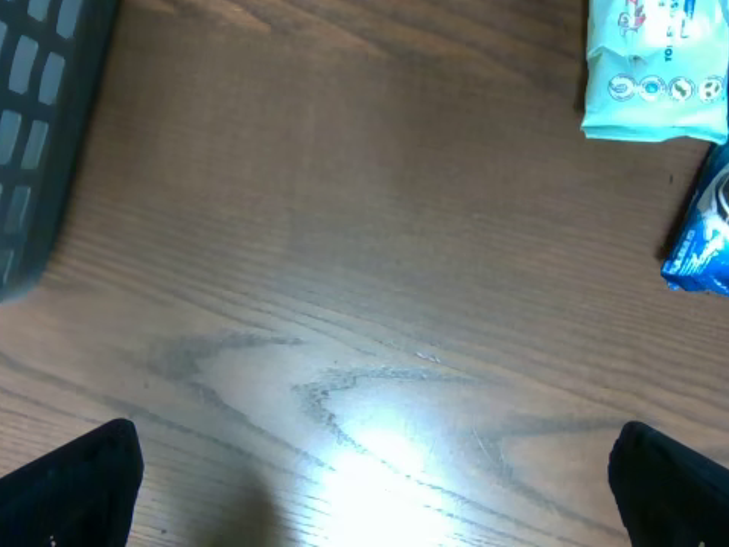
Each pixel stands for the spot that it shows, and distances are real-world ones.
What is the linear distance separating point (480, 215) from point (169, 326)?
8.15 inches

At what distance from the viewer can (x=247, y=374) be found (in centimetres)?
31.4

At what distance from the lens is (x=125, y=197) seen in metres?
0.312

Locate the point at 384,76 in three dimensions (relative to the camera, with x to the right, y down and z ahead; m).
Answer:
(0.012, -0.120, 0.301)

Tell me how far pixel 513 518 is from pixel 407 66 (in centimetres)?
29.0

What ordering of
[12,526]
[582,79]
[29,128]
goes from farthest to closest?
[582,79]
[29,128]
[12,526]

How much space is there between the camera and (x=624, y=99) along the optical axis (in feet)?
0.859

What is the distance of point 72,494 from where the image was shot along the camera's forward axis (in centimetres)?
7.9

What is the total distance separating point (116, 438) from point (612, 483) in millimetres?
96

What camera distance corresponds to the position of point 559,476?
30.7 cm

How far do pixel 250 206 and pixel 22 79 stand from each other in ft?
0.423

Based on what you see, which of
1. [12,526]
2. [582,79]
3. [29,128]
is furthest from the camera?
[582,79]

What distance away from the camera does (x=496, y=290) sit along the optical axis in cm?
30.4

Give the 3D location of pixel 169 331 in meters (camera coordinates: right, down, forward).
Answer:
(-0.124, 0.037, 0.315)

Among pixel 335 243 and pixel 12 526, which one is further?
pixel 335 243

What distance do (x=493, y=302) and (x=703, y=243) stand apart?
118mm

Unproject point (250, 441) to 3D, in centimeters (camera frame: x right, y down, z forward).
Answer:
(-7.3, 10.7, 31.6)

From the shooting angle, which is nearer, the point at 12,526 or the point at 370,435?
the point at 12,526

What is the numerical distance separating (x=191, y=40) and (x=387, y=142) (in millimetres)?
137

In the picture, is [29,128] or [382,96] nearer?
[29,128]

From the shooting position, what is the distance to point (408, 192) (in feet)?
0.996

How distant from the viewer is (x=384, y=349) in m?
0.309

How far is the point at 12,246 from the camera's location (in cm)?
27.3
